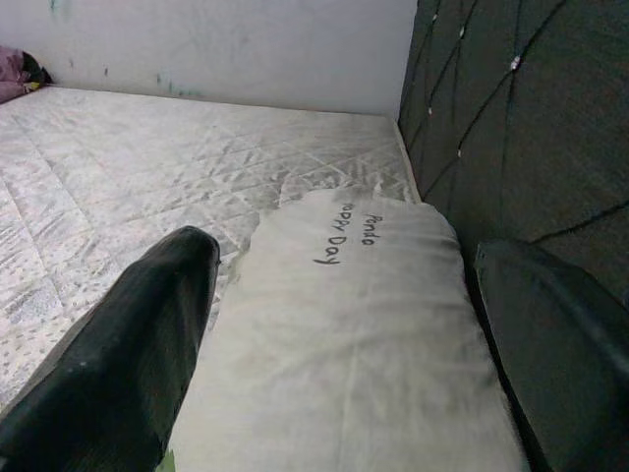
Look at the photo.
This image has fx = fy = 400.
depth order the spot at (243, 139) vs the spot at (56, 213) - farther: The spot at (243, 139).
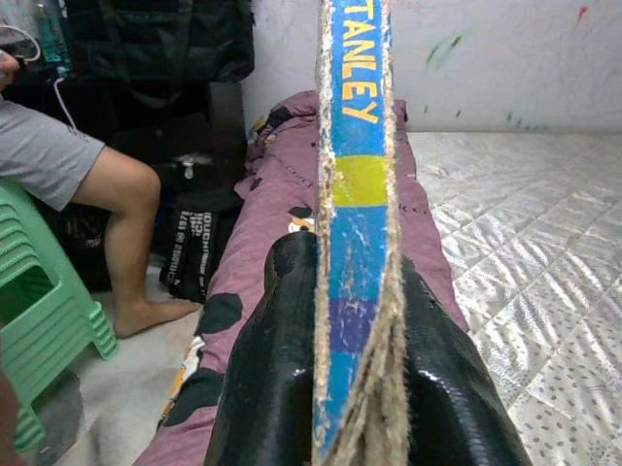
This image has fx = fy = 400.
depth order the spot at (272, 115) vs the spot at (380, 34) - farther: The spot at (272, 115).
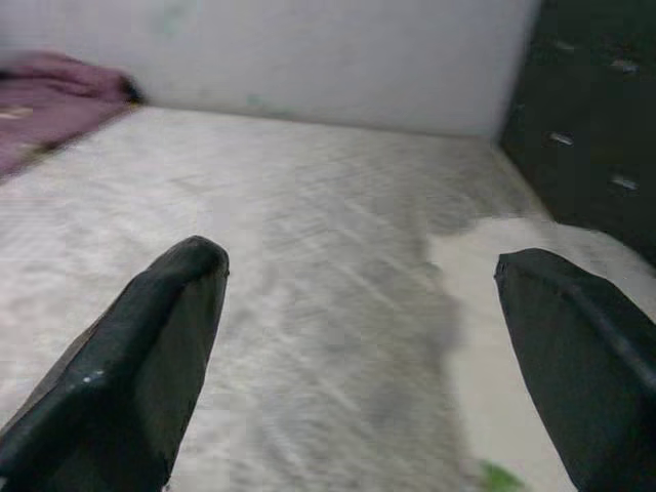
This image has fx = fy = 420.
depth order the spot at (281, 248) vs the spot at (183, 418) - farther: The spot at (281, 248).
